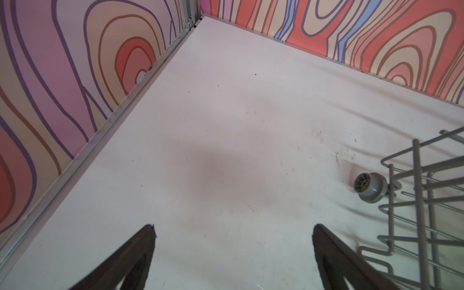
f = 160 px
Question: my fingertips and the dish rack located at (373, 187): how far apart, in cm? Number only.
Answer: 19.0

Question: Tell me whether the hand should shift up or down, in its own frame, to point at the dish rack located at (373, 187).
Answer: down

